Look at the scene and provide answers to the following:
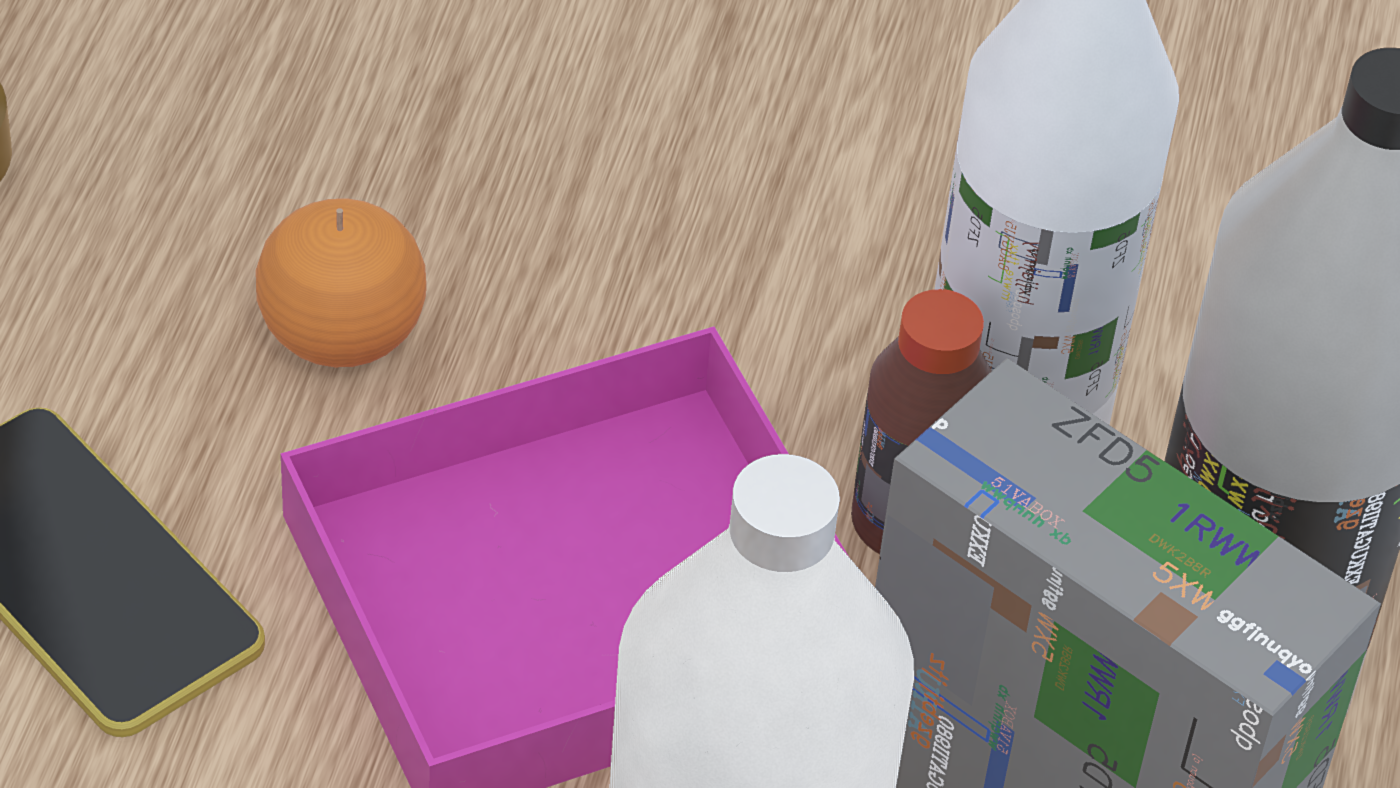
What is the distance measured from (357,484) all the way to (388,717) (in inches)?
4.50

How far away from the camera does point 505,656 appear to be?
55.67 inches

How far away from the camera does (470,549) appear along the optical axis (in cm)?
144.6

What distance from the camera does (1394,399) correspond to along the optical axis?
125.0 cm

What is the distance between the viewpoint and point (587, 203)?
1.57m

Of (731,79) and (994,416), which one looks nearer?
(994,416)

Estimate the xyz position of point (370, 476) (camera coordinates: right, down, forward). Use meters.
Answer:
(-0.126, 0.032, 1.456)

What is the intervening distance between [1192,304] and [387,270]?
33.3 cm

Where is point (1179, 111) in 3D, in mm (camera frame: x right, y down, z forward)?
(205, -121, 1627)

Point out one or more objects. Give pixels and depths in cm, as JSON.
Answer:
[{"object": "phone", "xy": [107, 584], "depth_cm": 141.9}]

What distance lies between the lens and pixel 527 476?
147.1 centimetres

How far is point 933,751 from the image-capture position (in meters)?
1.30

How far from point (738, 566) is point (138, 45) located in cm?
62.2

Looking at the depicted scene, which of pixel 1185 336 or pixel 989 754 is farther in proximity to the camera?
pixel 1185 336

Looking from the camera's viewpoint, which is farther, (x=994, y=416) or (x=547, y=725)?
(x=547, y=725)

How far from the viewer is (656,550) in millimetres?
1451

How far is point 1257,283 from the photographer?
4.058 feet

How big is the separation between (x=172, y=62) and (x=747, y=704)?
613 millimetres
